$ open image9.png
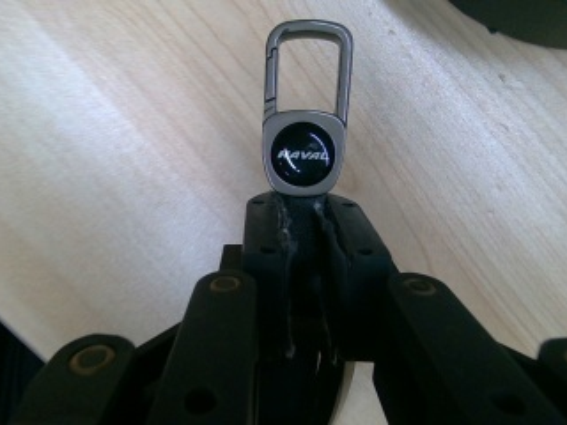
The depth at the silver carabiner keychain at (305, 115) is 7.6 cm.
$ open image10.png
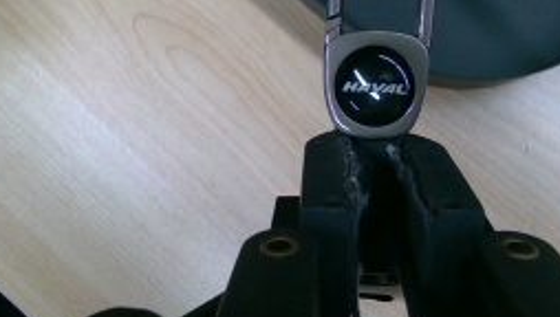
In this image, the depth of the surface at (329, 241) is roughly 7.6 cm.
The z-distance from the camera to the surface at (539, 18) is 20.2 cm.
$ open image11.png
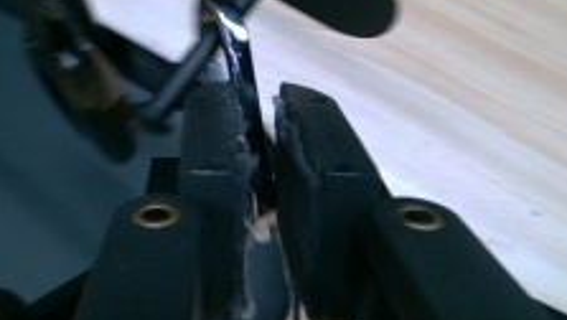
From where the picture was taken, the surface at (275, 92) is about 30.4 cm away.
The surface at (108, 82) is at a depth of 17.0 cm.
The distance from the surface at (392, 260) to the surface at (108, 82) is 12.7 cm.
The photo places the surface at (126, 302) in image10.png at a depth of 23.0 cm.
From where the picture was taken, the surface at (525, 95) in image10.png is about 20.6 cm away.
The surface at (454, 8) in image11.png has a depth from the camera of 32.9 cm.
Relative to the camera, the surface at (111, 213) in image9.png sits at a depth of 13.7 cm.
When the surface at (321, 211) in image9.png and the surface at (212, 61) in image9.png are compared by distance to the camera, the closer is the surface at (321, 211) in image9.png.
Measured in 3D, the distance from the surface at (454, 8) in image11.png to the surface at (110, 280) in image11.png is 31.0 cm.
